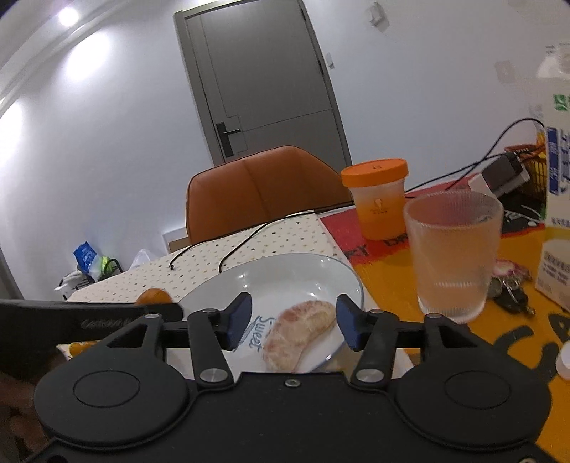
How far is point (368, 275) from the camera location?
0.31m

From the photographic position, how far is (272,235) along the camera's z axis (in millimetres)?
512

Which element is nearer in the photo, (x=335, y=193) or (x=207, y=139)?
(x=335, y=193)

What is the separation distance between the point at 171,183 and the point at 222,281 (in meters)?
1.57

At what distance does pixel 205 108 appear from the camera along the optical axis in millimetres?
1516

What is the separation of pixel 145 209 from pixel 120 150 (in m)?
0.47

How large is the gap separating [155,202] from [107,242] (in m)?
0.55

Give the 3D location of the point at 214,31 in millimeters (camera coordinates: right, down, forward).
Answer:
(-529, -1369, 1340)

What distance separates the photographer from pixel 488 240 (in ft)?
0.49

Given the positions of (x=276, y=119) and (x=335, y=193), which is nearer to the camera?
(x=335, y=193)

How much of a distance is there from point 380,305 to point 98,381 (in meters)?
0.25

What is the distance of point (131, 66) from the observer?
1.32 metres

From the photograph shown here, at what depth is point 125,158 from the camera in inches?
60.21

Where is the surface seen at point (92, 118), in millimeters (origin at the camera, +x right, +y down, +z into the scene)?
(-1457, -850, 1382)

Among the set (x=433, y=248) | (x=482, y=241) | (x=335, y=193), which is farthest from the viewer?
(x=335, y=193)

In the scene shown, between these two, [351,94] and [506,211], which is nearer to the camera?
[506,211]

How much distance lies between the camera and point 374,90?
3.510 ft

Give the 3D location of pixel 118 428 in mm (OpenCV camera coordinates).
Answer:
(-34, 37, 32)

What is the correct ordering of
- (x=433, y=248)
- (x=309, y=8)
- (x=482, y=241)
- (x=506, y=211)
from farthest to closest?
(x=309, y=8) → (x=506, y=211) → (x=433, y=248) → (x=482, y=241)

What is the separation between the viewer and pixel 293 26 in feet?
4.58

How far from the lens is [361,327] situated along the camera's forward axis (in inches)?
3.62

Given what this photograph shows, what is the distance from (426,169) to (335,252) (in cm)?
77.4

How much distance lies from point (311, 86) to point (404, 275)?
1.64m
